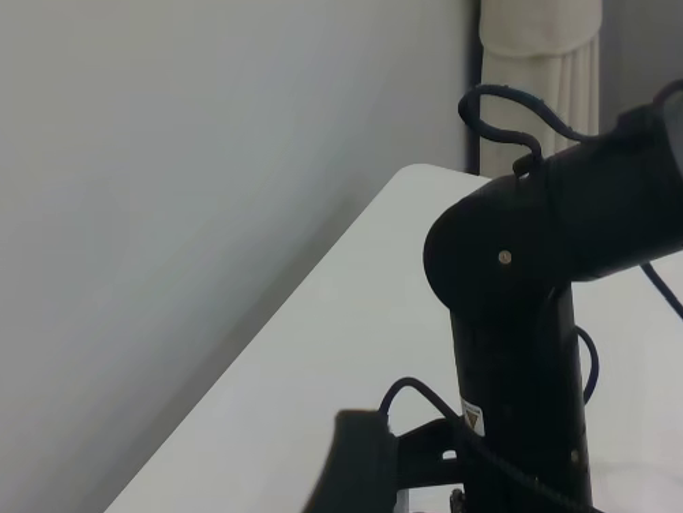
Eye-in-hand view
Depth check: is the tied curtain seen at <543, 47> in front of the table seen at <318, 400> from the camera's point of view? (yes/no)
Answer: no
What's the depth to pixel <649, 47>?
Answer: 163.9 centimeters
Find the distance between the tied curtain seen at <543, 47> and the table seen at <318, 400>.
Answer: 80.6 centimeters
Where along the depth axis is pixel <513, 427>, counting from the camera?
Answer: 41.8 centimeters
